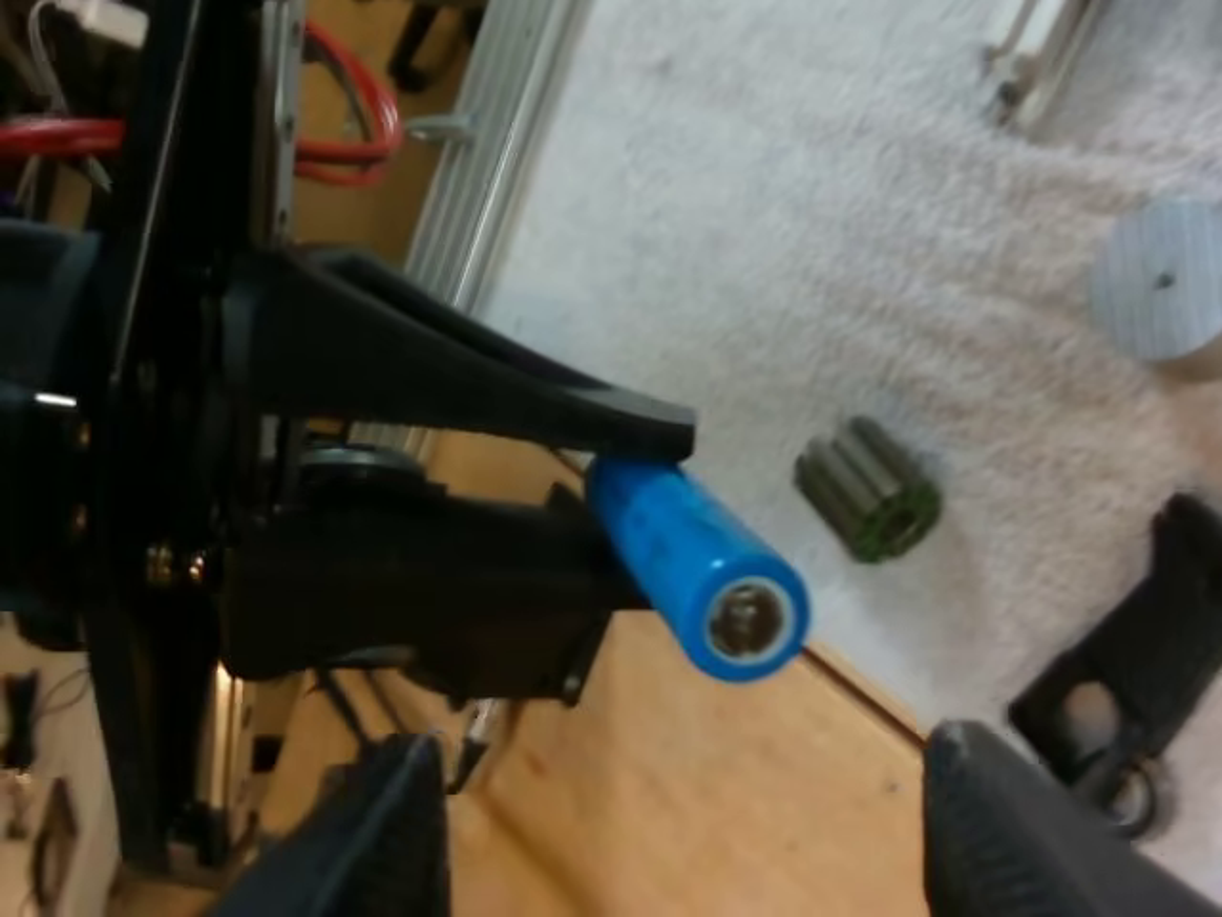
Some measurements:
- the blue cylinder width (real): 17 mm
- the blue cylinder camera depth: 151 mm
